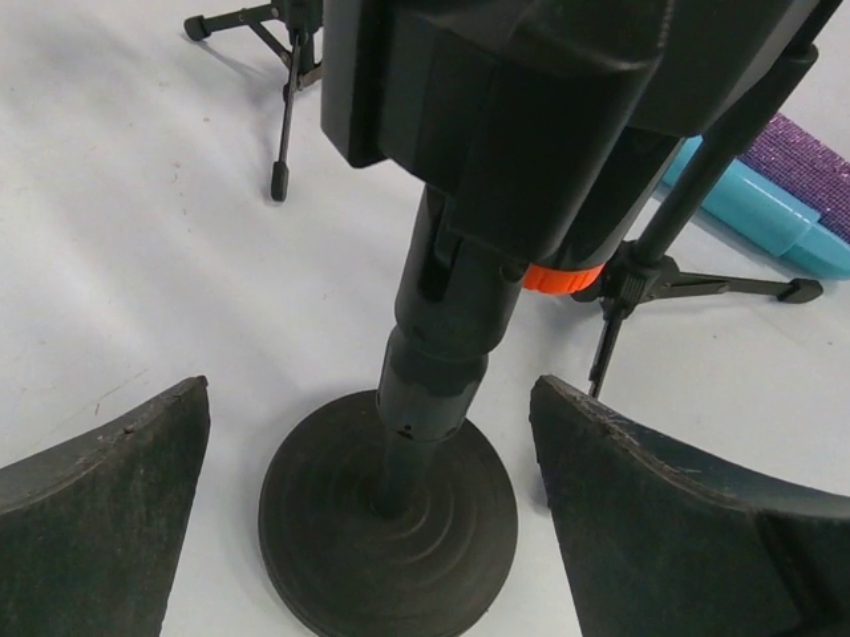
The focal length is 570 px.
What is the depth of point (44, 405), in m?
0.266
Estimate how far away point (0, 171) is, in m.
0.347
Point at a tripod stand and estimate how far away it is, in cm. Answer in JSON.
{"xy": [205, 25], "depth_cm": 42.6}
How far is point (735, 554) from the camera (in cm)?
6.5
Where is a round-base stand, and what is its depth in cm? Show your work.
Position in the image: (377, 576)
Endpoints: (259, 514), (515, 514)
Apparent size = 515 - 259 = 256 px
Actual size ≈ 10.9 cm
Distance = focal length · actual size / apparent size = 570 · 10.9 / 256 = 24.3 cm
